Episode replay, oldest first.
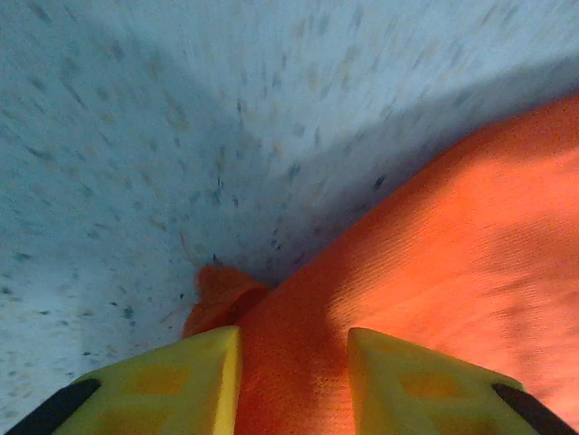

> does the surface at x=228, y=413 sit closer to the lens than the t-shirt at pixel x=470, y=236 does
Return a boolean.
True
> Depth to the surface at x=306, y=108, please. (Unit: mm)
108
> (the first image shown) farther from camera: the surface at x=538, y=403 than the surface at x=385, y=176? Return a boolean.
False
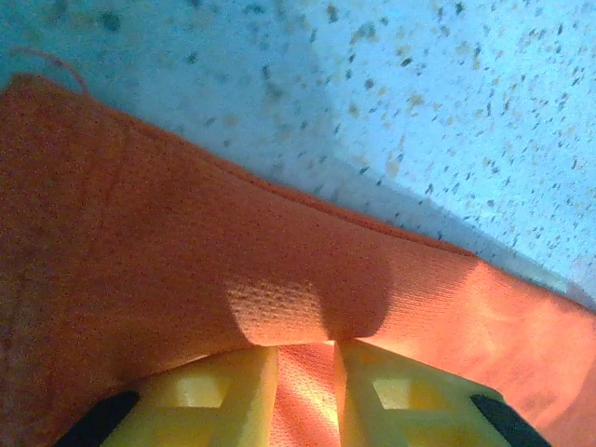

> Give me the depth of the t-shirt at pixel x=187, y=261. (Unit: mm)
66
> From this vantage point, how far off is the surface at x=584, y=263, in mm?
208
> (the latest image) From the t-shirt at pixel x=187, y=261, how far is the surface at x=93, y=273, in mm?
15
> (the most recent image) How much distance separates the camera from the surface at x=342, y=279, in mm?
88
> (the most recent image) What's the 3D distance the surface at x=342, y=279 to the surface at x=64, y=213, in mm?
59
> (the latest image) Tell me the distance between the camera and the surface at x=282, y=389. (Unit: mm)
99
